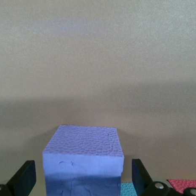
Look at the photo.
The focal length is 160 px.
sideways move needed to align with the light blue block near x=128, y=193? In centimetres, please. Return JSON. Use signs: + is left. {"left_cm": -4.5}
Along the tool's up/down axis, how far is the light blue block near x=128, y=193 from the gripper's pointing line? In centimetres, please. Return JSON. Count up as positive. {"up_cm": -3.6}
Is the purple block near x=82, y=149 at a distance of less than 10 centimetres from the tips of the gripper fingers? Return JSON. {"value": true}
